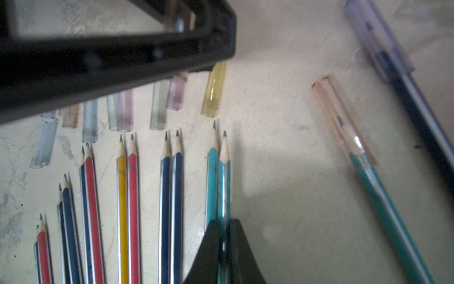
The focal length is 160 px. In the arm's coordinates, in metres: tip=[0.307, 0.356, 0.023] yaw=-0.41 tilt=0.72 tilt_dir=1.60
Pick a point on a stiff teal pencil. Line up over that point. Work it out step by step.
Stiff teal pencil: pixel (224, 181)
Going straight down, the gripper lands at: (229, 227)
Offset right in the image ≈ -0.002 m
Offset up in the image ≈ 0.027 m
Image right, in the arm's axes = (cos(yaw), sin(yaw)) = (cos(-0.41), sin(-0.41)) = (0.917, -0.399)
Image up, in the arm's axes = (-sin(yaw), cos(yaw)) = (0.399, 0.917)
Move = offset right × image right + offset up × image up = -0.002 × (0.917, -0.399) + 0.027 × (0.399, 0.917) = (0.009, 0.026) m
Goal = tip + move = (0.307, 0.356) + (0.009, 0.026) = (0.316, 0.382) m
Length of the move = √(0.009² + 0.026²) = 0.028 m
Lined up already (within 0.02 m)? 0.028 ≥ 0.02, so no
